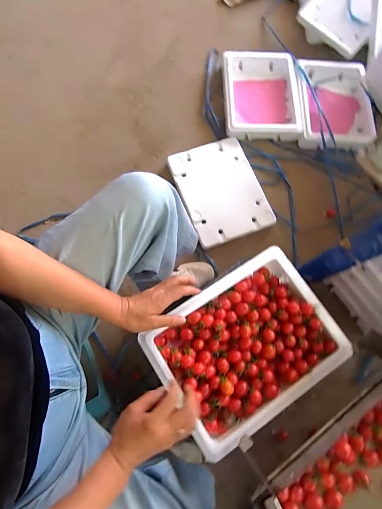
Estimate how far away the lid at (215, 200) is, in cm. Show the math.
Edge pixels: (201, 145), (241, 237)
Physical size ≈ 33.4 cm
Apparent size = √((241 - 201)² + (237 - 145)²) = 100 px
Focal length ≈ 290 px
Depth = focal length · physical size / apparent size = 290 · 33.4 / 100 = 96.9 cm
